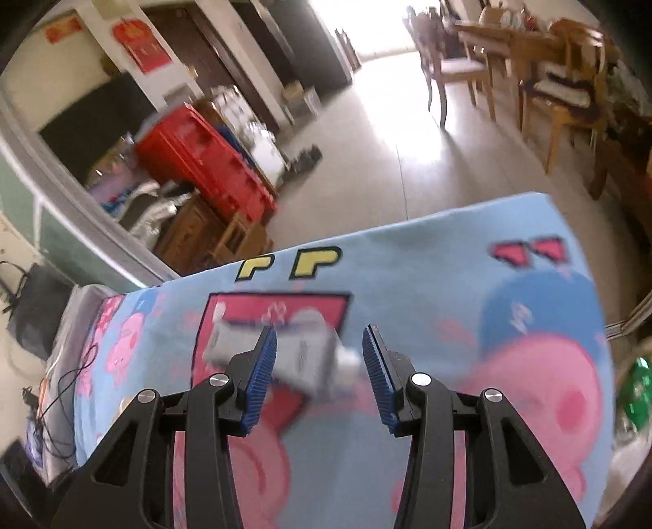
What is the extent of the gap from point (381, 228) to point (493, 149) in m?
1.546

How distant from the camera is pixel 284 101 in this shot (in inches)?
96.89

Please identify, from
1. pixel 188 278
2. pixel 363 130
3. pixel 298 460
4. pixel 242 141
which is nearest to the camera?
pixel 298 460

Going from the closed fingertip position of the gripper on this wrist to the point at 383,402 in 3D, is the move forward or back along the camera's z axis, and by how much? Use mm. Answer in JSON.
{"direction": "back", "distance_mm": 50}

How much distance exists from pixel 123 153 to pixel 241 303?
1.178 m

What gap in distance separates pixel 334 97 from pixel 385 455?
11.581 feet

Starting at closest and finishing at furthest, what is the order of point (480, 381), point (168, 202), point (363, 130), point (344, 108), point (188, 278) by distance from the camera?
1. point (480, 381)
2. point (188, 278)
3. point (168, 202)
4. point (363, 130)
5. point (344, 108)

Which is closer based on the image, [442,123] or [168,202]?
[168,202]

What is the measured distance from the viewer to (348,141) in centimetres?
179.7

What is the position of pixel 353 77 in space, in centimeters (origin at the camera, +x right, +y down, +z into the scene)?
(53.9, -312.6, 303.6)

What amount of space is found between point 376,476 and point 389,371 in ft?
0.420

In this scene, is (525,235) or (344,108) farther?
(344,108)

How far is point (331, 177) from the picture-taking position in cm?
157.9

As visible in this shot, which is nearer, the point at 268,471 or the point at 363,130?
the point at 268,471

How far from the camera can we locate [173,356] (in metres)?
0.299

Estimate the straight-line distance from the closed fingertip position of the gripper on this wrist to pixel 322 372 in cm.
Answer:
8.9

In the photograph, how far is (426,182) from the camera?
1.238 meters

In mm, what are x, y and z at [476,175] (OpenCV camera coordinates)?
(869, -543, 1110)

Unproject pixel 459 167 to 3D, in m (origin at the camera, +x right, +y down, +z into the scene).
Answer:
(0.813, -0.619, 1.192)

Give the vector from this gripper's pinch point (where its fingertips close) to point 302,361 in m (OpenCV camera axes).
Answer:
(-0.017, 0.043, 0.088)

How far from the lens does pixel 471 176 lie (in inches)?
44.33

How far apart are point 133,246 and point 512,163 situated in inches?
69.17

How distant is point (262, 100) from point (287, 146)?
82.6cm

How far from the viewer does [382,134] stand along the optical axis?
66.56 inches

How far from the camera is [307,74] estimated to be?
2.839 m

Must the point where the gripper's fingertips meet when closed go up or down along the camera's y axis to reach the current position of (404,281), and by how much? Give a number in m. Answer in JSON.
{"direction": "up", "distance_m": 0.030}

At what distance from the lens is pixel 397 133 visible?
162.2 cm
